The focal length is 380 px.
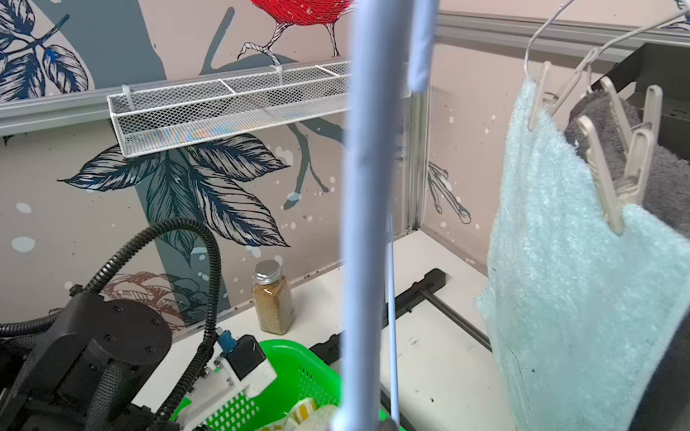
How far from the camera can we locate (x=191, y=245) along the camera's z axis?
681 millimetres

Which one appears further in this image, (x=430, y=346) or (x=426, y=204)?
(x=426, y=204)

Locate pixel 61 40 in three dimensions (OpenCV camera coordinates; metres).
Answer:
(-0.349, -0.202, 0.493)

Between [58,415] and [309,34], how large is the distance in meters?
0.576

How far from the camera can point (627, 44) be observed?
16.70 inches

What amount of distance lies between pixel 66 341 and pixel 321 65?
1.688 feet

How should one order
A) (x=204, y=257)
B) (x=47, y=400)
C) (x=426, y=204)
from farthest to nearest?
(x=426, y=204) → (x=204, y=257) → (x=47, y=400)

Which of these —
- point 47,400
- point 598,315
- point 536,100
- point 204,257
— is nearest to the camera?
point 598,315

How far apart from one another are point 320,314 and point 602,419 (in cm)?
49.9

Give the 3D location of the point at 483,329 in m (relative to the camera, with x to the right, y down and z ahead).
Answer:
(0.234, 0.179, 0.617)

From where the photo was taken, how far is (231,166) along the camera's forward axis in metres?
0.665

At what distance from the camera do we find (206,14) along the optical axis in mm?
560

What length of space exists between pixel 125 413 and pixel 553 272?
0.352 metres

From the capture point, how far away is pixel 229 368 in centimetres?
34.9

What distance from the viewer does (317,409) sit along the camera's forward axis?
471mm

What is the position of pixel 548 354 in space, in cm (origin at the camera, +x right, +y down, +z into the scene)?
(17.4, 11.0, 30.7)

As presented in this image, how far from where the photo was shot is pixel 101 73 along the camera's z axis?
52.5cm

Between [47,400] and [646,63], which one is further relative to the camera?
[646,63]

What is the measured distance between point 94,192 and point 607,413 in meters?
0.653

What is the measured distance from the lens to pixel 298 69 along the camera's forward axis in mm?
612

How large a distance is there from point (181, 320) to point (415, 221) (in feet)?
1.804

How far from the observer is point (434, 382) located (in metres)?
0.548

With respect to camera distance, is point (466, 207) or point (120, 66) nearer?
point (120, 66)
